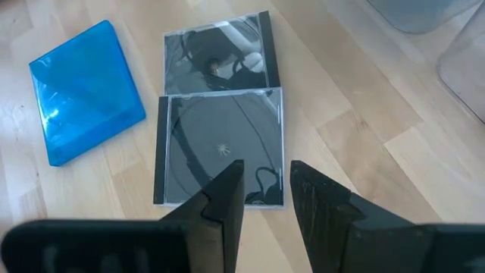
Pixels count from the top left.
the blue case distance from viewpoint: 322 millimetres
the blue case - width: 137 millimetres
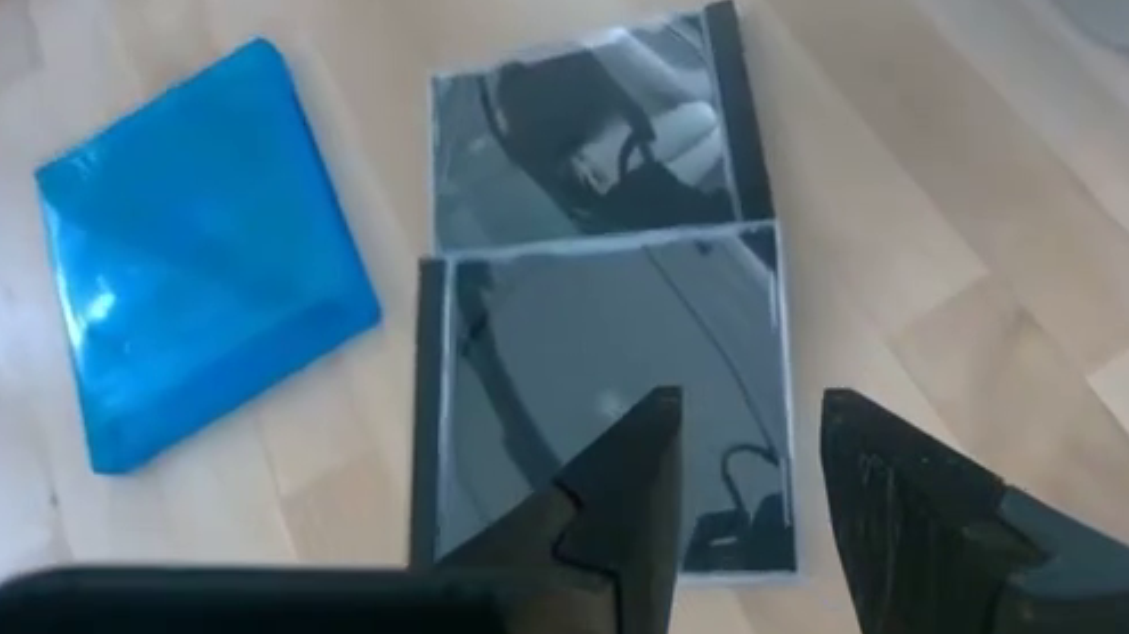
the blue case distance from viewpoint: 330 millimetres
